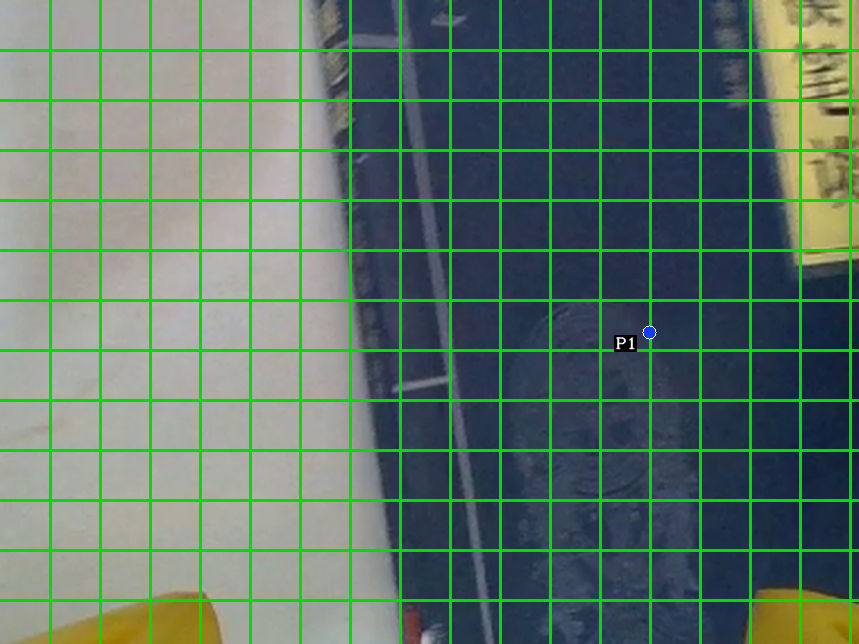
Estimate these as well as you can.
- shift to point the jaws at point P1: right: 2.8cm, up: 0.4cm
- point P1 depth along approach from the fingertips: 6.2cm
